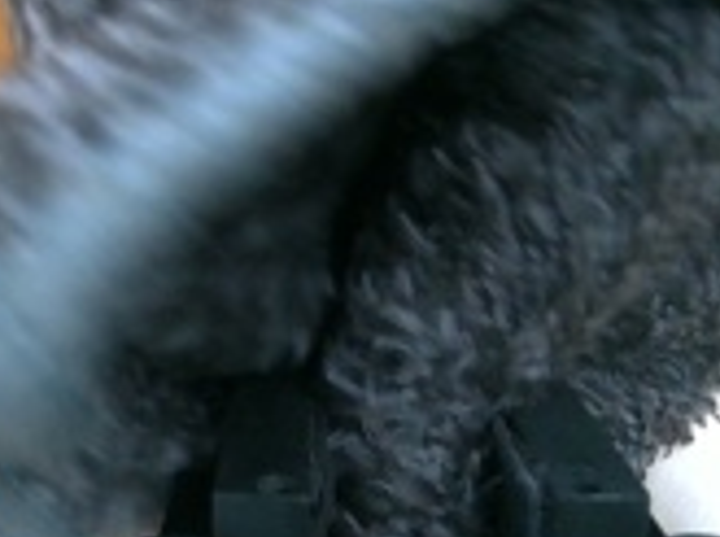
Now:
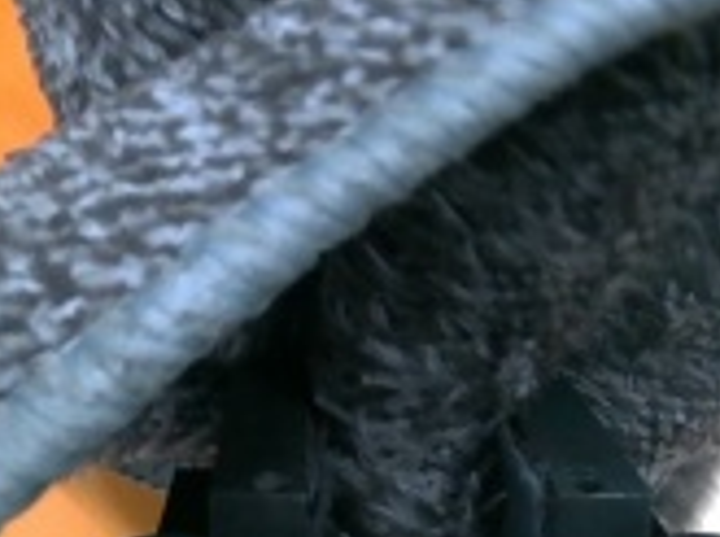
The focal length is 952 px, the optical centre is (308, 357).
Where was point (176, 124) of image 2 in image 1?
moved
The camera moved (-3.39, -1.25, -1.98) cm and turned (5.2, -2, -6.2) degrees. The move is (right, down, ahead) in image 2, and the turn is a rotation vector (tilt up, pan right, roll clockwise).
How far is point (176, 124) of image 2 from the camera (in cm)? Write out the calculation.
Same point in image 1: it moved, so can't triangulate
Depth ≈ 6.7 cm
